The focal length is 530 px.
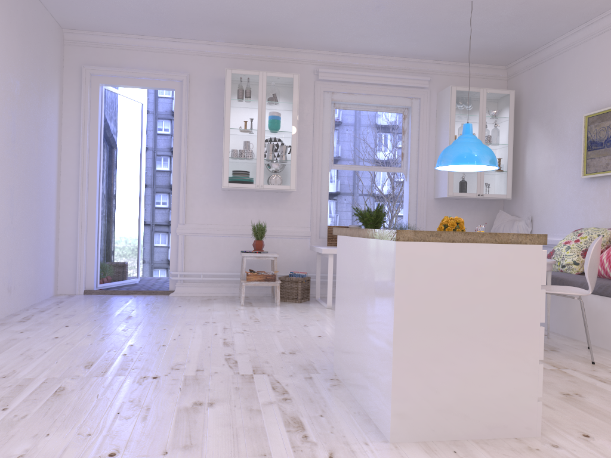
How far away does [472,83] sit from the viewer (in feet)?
21.9

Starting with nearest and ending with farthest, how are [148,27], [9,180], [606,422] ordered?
[606,422]
[9,180]
[148,27]

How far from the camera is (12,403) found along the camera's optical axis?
7.90 feet

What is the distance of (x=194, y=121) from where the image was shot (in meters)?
6.12

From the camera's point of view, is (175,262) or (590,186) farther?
(175,262)

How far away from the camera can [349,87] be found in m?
6.41

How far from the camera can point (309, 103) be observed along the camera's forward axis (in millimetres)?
6344

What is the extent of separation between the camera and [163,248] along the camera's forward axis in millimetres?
9326

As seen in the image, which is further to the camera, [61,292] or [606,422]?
[61,292]

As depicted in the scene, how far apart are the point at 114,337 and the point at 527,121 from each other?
16.9 feet

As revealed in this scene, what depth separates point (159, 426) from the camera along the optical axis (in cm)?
219

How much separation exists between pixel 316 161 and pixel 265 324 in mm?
2510

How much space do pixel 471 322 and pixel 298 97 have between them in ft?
14.0

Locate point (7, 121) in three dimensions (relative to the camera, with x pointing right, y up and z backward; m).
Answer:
(-2.47, 0.89, -4.39)

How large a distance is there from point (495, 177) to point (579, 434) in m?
4.48

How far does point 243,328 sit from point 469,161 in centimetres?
238

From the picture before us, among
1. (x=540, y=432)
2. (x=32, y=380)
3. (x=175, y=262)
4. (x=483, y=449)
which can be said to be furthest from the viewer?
(x=175, y=262)

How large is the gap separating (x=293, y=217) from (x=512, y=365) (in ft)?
14.2

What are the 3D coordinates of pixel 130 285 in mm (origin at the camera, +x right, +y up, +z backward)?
(-2286, -736, -6906)

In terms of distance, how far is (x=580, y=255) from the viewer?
186 inches

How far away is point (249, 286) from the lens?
20.5ft

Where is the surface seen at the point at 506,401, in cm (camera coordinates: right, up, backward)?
(82, -71, -217)

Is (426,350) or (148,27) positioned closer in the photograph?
(426,350)
